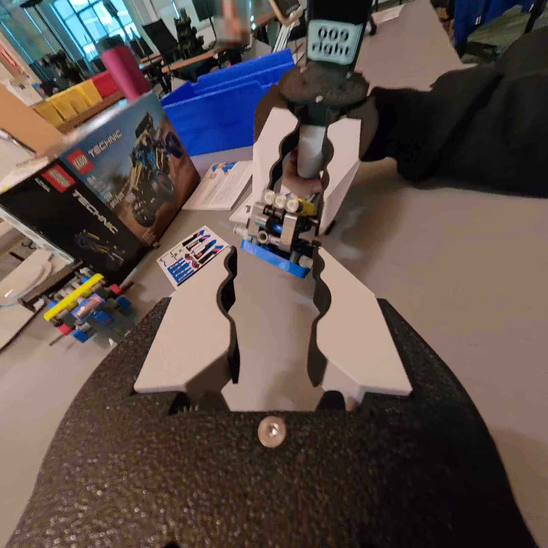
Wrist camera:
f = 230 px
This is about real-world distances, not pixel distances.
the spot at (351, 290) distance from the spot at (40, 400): 32 centimetres.
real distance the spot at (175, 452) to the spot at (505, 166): 32 centimetres.
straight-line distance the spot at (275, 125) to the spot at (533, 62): 125 centimetres.
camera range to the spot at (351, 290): 10 centimetres.
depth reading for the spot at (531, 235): 20 centimetres.
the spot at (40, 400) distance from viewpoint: 23 centimetres.
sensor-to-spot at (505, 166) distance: 22 centimetres.
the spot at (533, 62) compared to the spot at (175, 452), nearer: The spot at (175, 452).
